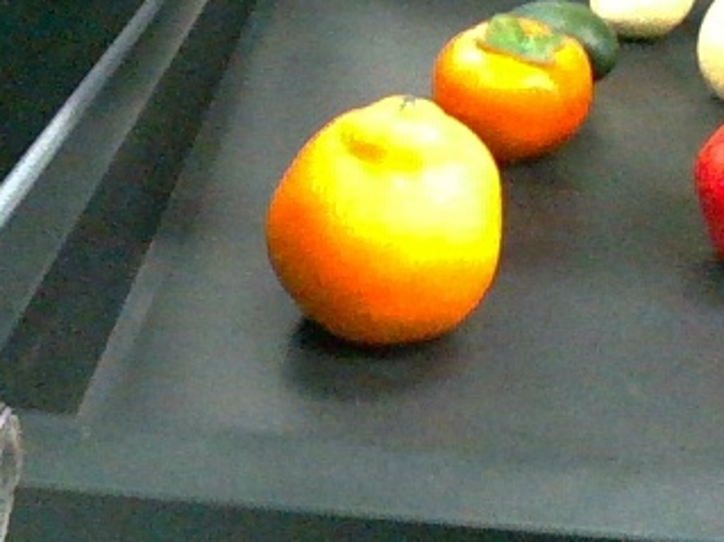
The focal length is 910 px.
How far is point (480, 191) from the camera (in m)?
0.329
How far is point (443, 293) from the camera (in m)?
0.321
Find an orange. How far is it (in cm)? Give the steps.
Position in the image: (382, 225)
Edges: (320, 322), (462, 126)
Size in pixels = √((462 − 320)² + (322 − 126)²) = 242 px
Real size ≈ 9.0 cm
Distance from the camera = focal length × real size ÷ size in pixels = 910 × 9.0 ÷ 242 = 33.8 cm
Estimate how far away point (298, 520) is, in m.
0.195
